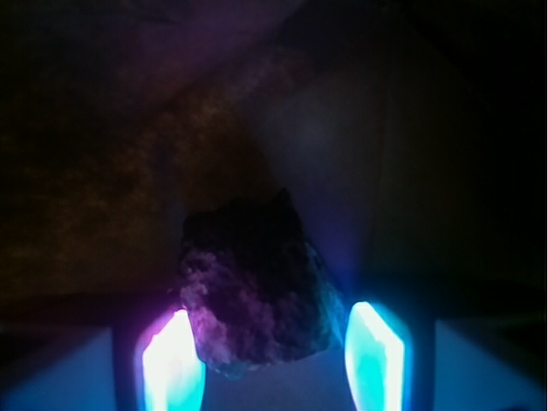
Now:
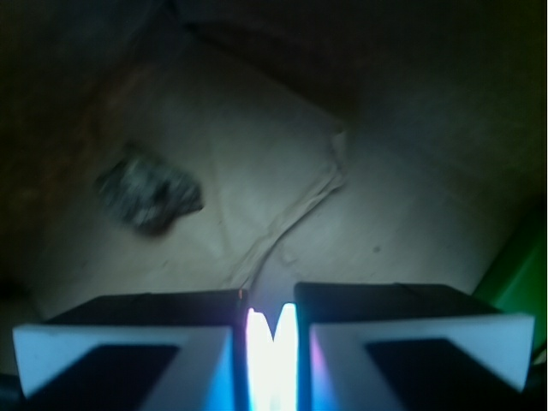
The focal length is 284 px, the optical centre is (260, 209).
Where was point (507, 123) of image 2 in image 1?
moved
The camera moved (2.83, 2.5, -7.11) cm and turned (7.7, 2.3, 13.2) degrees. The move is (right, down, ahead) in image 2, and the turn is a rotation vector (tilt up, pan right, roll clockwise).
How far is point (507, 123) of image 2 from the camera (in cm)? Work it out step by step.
In image 1: it moved, so can't triangulate
Depth by eye ≈ 9.3 cm
